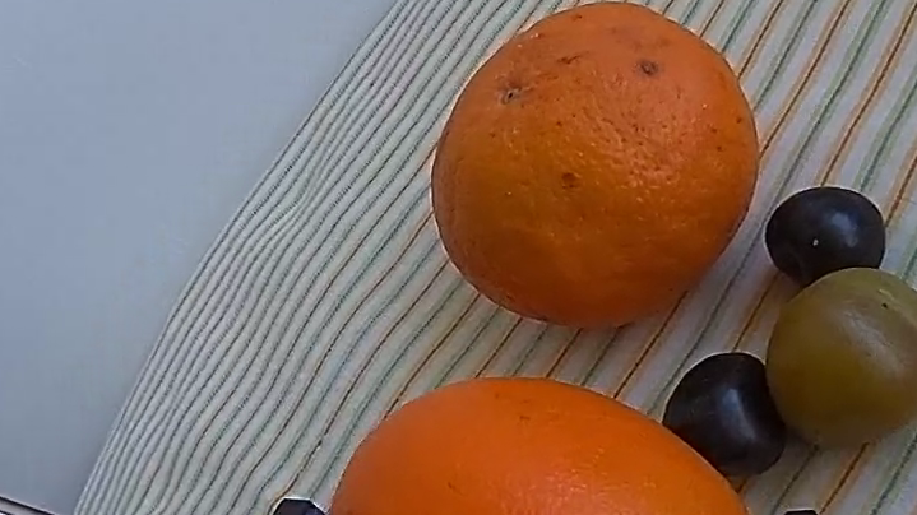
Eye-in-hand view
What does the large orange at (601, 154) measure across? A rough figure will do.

~64 mm

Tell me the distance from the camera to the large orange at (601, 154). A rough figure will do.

~142 mm

